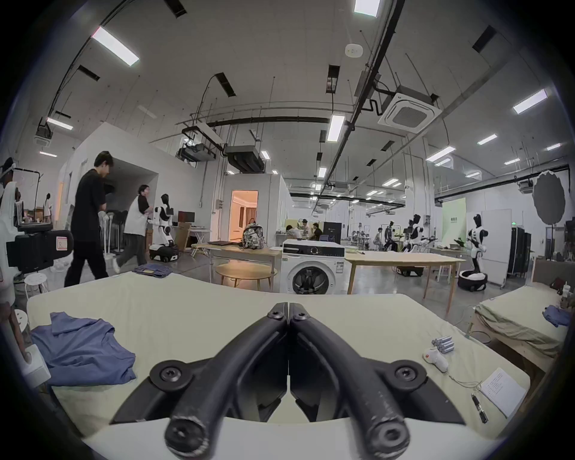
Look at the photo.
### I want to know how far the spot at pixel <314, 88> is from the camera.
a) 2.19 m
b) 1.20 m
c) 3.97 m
c

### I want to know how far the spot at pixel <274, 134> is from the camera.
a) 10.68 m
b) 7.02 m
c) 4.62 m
b

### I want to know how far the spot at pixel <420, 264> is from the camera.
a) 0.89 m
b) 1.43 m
b

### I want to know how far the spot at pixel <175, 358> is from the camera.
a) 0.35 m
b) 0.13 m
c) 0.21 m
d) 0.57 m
a

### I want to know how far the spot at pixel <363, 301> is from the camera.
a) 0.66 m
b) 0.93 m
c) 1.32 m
b

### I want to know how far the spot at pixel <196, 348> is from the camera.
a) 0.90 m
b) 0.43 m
b

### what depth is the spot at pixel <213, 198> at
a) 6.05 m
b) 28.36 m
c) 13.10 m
a

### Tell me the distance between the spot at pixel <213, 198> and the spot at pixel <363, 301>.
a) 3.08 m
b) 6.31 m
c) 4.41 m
b

